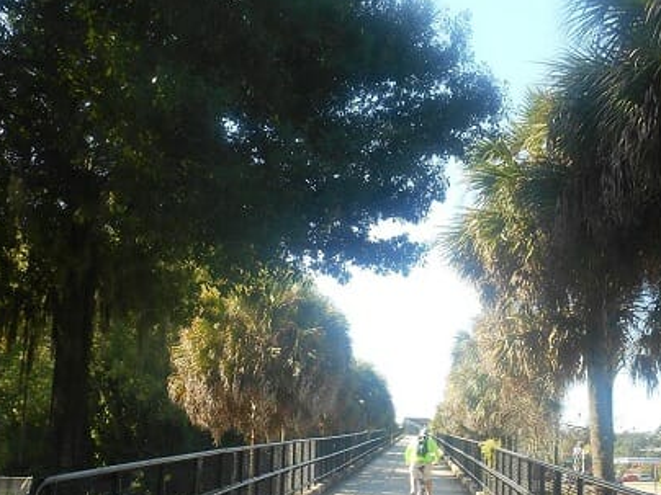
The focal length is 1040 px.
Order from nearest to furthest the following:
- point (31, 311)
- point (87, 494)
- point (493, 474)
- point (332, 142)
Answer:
point (87, 494)
point (332, 142)
point (31, 311)
point (493, 474)

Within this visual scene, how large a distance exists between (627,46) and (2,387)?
989 inches

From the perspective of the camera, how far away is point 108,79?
329 inches

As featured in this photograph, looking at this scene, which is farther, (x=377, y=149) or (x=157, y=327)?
(x=157, y=327)

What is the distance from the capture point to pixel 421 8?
1019 cm

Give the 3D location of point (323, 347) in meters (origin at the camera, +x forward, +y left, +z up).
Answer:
(33.36, 0.22, -3.19)

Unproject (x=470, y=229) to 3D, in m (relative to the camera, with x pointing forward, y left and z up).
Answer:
(14.48, -1.96, 0.25)

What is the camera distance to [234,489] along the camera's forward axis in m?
12.8

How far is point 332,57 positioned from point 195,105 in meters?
1.59

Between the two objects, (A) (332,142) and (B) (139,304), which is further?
(B) (139,304)

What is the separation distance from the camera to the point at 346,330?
3684 centimetres

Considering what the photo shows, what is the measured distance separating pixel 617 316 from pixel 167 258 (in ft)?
20.4

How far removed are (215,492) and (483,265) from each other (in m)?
5.46

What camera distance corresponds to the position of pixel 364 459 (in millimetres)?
45078

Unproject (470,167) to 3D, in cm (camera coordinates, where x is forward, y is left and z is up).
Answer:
(1332, -180, 103)

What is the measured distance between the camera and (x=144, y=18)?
8503mm

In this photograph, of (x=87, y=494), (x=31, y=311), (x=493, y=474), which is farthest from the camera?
(x=493, y=474)

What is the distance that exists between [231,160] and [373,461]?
1802 inches

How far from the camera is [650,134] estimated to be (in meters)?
8.06

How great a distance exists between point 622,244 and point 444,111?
84.7 inches

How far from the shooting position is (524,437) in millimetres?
34868

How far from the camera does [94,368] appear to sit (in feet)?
108
